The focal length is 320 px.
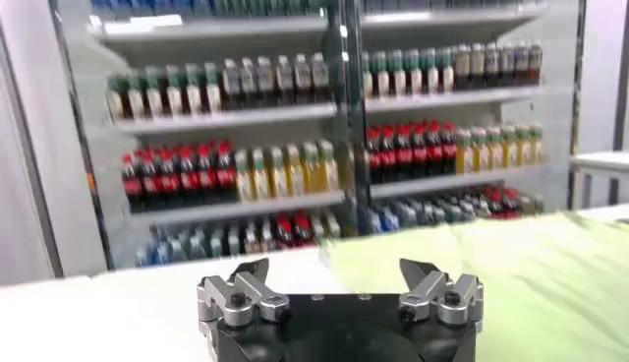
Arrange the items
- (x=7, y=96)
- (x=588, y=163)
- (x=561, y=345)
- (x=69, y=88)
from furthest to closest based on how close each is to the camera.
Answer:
(x=7, y=96) > (x=588, y=163) > (x=69, y=88) > (x=561, y=345)

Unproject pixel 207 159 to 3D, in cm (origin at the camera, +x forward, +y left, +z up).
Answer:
(112.5, 38.0, 7.9)

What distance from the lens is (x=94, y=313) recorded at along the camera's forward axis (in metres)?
0.41

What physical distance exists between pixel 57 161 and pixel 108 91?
980 millimetres

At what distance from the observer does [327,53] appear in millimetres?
1232

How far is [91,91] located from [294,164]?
79.0 centimetres

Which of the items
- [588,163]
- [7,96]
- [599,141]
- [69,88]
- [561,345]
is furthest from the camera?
[599,141]

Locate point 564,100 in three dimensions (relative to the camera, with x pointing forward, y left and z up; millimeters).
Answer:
(1397, -1088, 357)

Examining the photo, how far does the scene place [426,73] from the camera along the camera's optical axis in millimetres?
1288

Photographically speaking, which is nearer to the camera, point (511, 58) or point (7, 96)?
point (511, 58)

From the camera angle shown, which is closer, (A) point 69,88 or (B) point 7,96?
(A) point 69,88

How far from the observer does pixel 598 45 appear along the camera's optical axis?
2.02 m

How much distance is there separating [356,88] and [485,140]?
0.59 m

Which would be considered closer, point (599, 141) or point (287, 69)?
point (287, 69)

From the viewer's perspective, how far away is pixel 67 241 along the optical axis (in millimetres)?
1887

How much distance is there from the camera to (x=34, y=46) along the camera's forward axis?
1.61m

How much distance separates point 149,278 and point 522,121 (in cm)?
162.5

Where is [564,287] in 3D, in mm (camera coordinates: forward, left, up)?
(400, -312, -132)

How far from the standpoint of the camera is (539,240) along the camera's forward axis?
515 millimetres

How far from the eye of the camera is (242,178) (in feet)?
3.75

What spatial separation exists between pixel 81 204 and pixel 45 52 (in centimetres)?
81.7

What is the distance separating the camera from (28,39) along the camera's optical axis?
160.0cm

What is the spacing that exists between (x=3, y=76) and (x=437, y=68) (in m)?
2.07
